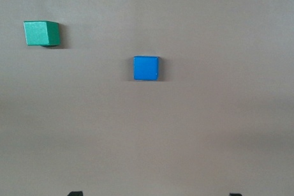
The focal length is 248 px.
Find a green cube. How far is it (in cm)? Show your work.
Position in the image: (41, 34)
Endpoints: (42, 20), (42, 46)
Apparent span = 46 − 20 = 26 px
Real span ≈ 5.1 cm
Distance from the camera = focal length × real span ÷ apparent span = 248 × 5.1 ÷ 26 = 48.6 cm
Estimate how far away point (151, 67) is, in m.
0.531
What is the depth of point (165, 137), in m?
0.613
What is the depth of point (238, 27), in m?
0.547
